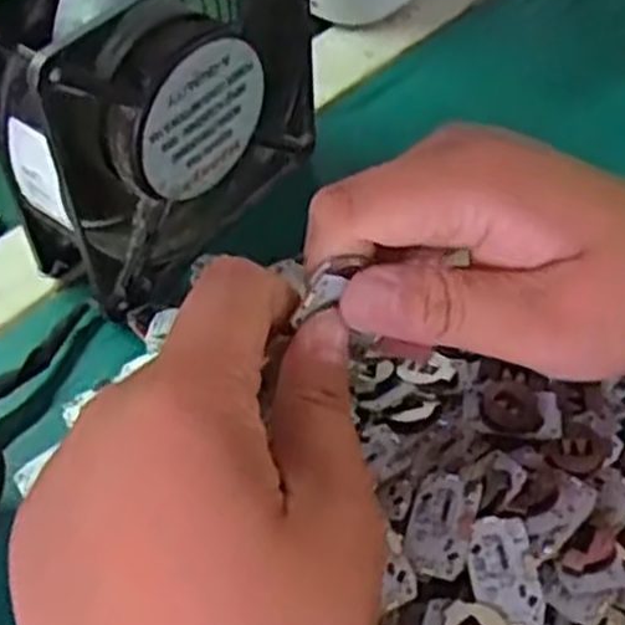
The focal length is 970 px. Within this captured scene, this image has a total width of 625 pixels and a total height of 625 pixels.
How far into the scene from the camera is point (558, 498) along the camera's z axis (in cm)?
27.9

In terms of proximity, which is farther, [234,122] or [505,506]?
[234,122]

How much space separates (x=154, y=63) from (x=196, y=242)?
0.081 metres

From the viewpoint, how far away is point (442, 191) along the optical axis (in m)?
0.232

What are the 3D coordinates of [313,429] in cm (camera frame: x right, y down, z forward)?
(0.0, 2.6, 21.8)

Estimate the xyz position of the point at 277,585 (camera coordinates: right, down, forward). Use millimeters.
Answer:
(-6, 51, 185)

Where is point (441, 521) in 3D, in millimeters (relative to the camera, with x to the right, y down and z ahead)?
(36, 58, 274)

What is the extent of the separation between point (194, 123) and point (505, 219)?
14.3 cm

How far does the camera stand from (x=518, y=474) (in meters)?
0.280

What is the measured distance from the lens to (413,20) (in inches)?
19.12

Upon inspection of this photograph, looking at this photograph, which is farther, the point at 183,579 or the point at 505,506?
the point at 505,506

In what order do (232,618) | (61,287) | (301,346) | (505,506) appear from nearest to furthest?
(232,618) < (301,346) < (505,506) < (61,287)

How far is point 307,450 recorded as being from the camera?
213 mm

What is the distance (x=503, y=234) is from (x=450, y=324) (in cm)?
2.6

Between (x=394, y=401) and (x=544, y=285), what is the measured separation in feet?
0.246

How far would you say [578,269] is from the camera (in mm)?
237

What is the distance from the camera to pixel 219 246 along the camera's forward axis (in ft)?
1.257

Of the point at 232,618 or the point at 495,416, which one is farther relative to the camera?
the point at 495,416

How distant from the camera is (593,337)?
0.242m

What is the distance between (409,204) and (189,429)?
0.079 m

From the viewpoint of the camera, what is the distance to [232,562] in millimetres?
184

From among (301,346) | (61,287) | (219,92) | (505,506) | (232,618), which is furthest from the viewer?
(61,287)

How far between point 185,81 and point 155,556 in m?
0.186
